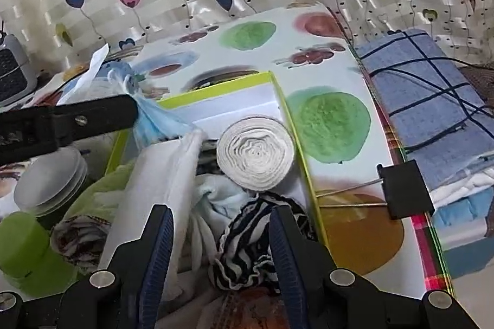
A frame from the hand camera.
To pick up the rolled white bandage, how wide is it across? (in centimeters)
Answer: 4.3 cm
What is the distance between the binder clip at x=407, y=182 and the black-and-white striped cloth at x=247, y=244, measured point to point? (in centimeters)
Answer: 12.7 cm
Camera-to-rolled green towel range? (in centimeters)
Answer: 21.4 cm
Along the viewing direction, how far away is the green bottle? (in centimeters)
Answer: 18.3 cm
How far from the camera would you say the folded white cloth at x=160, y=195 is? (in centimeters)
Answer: 16.6 cm
